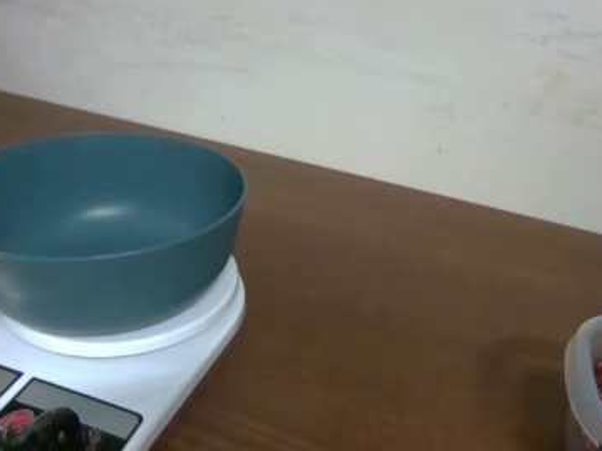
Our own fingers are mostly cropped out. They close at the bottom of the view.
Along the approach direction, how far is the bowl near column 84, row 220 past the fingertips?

The bowl near column 84, row 220: 27.9cm.

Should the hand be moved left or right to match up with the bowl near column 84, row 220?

Pretty sure it's left.

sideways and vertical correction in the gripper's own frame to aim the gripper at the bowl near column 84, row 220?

You'd move 18.9cm to the left and 7.3cm down.

